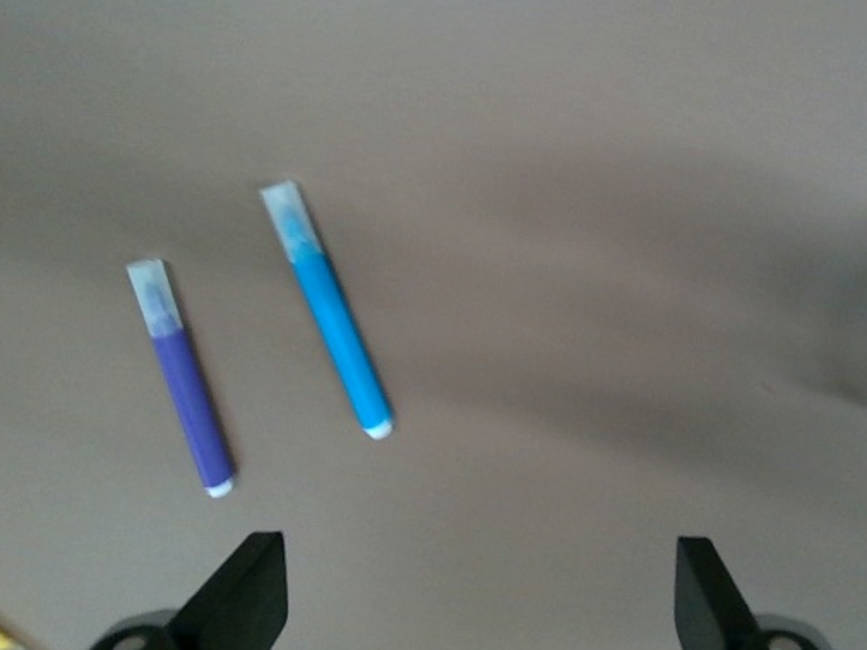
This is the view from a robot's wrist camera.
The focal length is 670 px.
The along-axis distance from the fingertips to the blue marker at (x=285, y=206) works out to 15 cm.
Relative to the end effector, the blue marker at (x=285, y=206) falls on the left.
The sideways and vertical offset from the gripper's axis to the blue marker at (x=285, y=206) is 10 cm left and 9 cm up.
